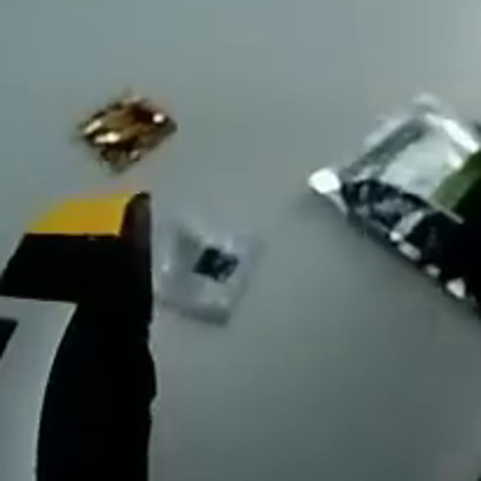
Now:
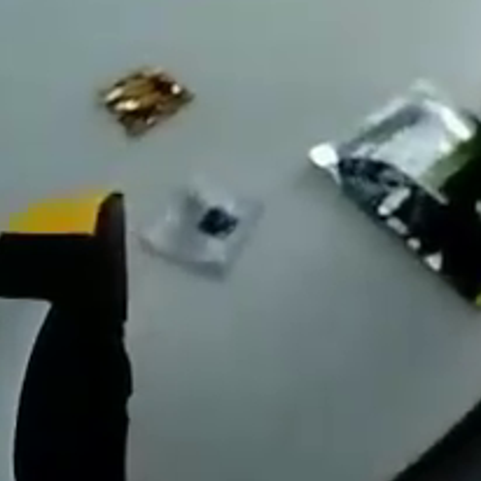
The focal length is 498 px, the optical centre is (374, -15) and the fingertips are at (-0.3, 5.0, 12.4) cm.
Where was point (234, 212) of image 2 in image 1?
[233, 251]
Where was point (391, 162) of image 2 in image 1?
[397, 183]
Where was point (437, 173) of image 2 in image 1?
[449, 192]
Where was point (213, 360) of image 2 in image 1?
[225, 411]
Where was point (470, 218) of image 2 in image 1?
out of view
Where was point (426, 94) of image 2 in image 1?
[428, 107]
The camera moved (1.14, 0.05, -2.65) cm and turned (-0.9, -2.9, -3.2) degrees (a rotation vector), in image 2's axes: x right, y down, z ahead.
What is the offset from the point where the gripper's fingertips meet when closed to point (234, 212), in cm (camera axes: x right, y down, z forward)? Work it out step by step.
In image 1: (233, 251)
Lens distortion: too large to triangulate
Depth: about 28.6 cm
Right of the camera: about -9.0 cm
Down from the camera: about 14.6 cm
From the fingertips = (right, down, depth) - fingertips = (-9.0, 14.6, 28.6) - (-0.3, 5.0, 12.4) = (-8.7, 9.6, 16.2) cm
Is that point where the fingertips would close? no
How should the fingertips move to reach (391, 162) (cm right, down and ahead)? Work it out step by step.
In image 1: (397, 183)
Lens distortion: significant, but it mostly cancels in the depth
With the camera's turn undone = (397, 183) rotated by (0.9, 2.9, 3.2) degrees = (411, 176)
Parallax in x = 411 - 391 = 20 px
Pixels from centre = 411 - 374 = 37 px
Depth = (focal length * move right - pixels from centre * move ahead) / parallax = (498 * 1.14 - 37 * (-2.65)) / 20 = (567.72 - (-98.05)) / 20 = 665.77 / 20 = 33.3 cm
Right of the camera: about 1.1 cm
Down from the camera: about 12.4 cm
From the fingertips = (right, down, depth) - fingertips = (1.1, 12.4, 33.3) - (-0.3, 5.0, 12.4) = (1.4, 7.4, 20.9) cm
Is that point where the fingertips would close? no
